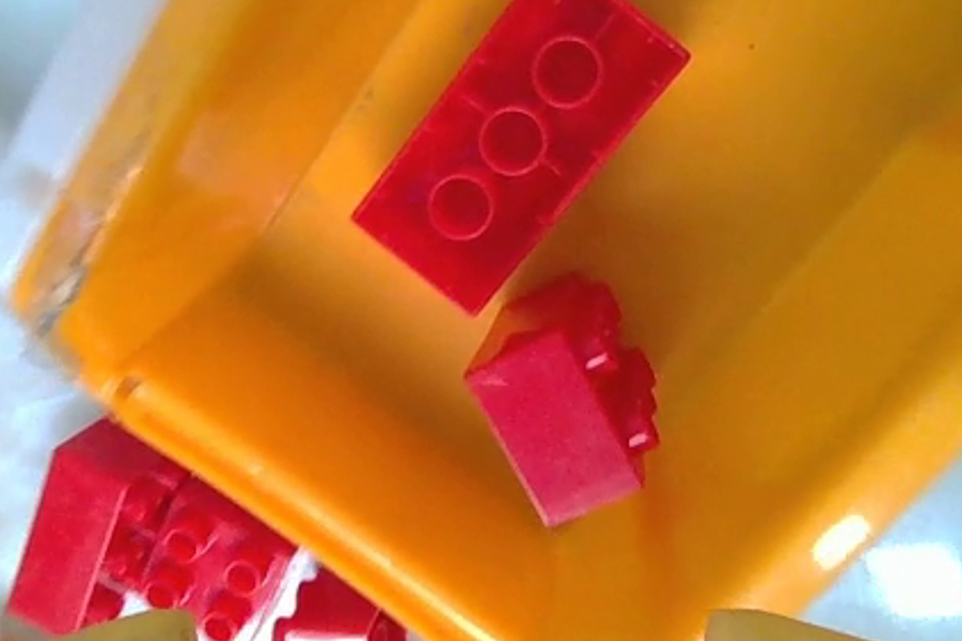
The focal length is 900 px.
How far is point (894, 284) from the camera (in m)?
0.143
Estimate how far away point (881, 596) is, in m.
0.203
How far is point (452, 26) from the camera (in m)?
0.188
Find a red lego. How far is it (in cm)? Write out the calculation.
Location: (573, 65)
Opposite edges: (406, 264), (623, 0)
Size in pixels = sqrt((623 - 406)^2 + (264 - 0)^2) = 342 px
Physical size ≈ 6.3 cm
Depth = focal length * physical size / size in pixels = 900 * 6.3 / 342 = 16.6 cm
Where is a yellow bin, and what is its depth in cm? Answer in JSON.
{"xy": [897, 181], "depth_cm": 17.1}
